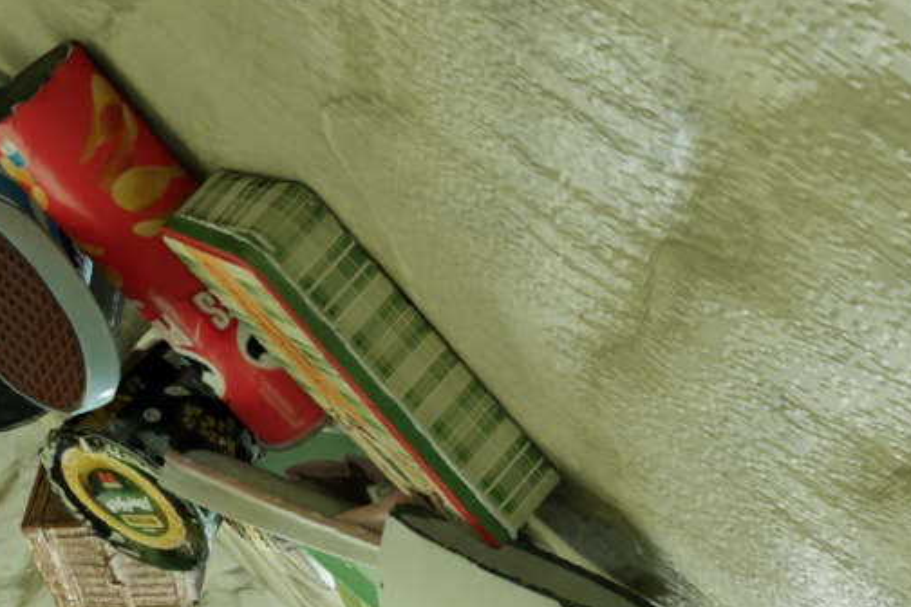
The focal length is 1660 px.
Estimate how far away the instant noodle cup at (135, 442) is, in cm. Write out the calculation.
Edge pixels: (74, 415), (204, 566)
Actual span ≈ 13.5 cm
Span in the image = √((204 - 74)² + (566 - 415)²) = 199 px
Depth = focal length × actual span / span in the image = 1660 × 13.5 / 199 = 112.6 cm
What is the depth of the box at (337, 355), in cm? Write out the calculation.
Edge pixels: (206, 182), (527, 523)
Actual span ≈ 22.2 cm
Span in the image = √((527 - 206)² + (523 - 182)²) = 468 px
Depth = focal length × actual span / span in the image = 1660 × 22.2 / 468 = 78.7 cm
